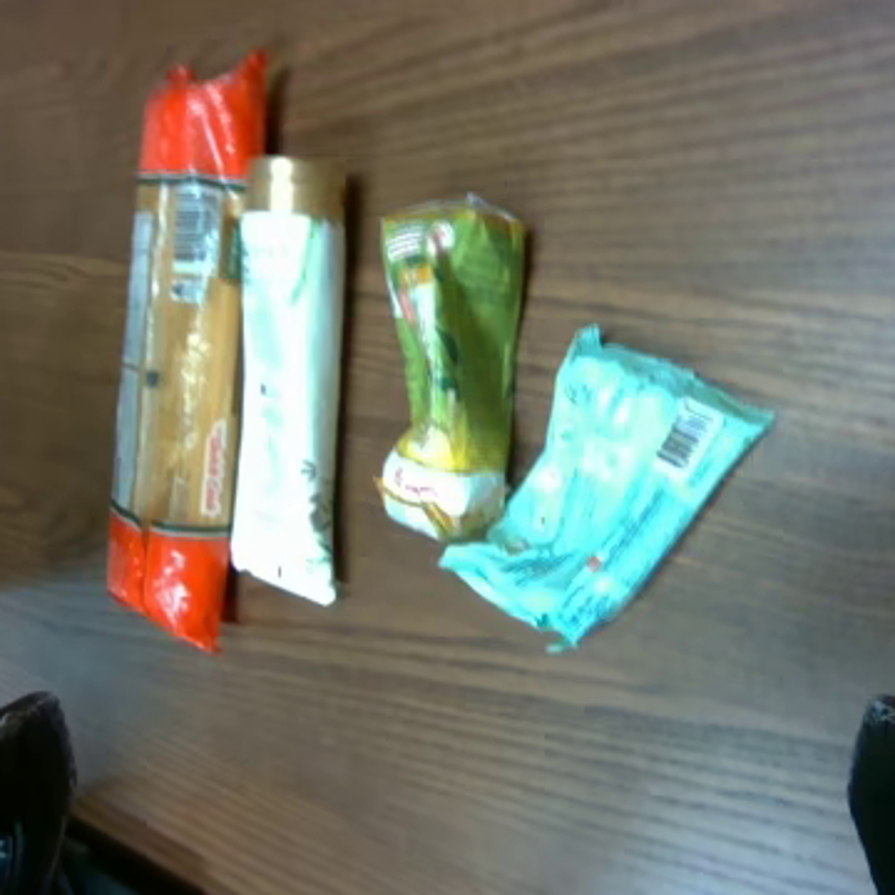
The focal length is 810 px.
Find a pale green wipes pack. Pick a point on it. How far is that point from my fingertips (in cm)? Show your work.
Where the fingertips would meet: pixel (455, 740), depth ≈ 9.5 cm
Pale green wipes pack: pixel (650, 431), depth ≈ 30.9 cm
Forward = object depth − fingertip depth = 30.9 − 9.5 = 21.4 cm
Right of the fingertips ≈ 7.4 cm
Down from the fingertips ≈ -4.0 cm
Distance = √(forward² + right² + down²) = √(21.4² + 7.4² + (-4.0)²) = 23.0 cm
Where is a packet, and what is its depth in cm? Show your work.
Pixel: (451, 239)
Opposite edges: (448, 538), (454, 202)
Size in pixels = √((454 − 448)² + (538 − 202)²) = 336 px
True size ≈ 13.7 cm
Distance from the camera = focal length × true size / size in pixels = 810 × 13.7 / 336 = 33.0 cm
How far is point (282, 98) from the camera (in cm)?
42.5
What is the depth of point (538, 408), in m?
0.36
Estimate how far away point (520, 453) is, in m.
0.36
